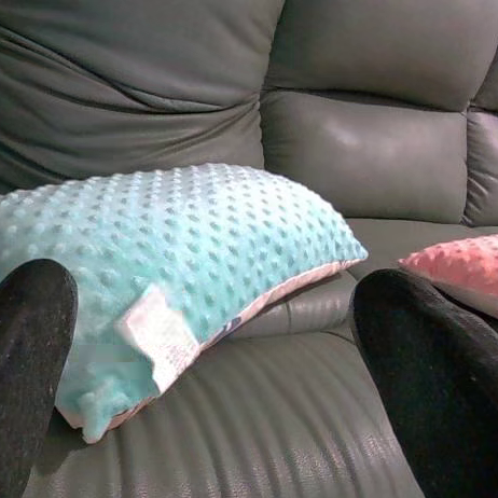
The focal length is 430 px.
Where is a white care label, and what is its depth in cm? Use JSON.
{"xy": [156, 329], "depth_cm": 27.5}
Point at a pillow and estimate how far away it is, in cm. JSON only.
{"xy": [176, 253], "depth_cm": 33.1}
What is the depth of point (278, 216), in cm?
45.1
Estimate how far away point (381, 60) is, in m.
0.840
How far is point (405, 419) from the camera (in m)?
0.079
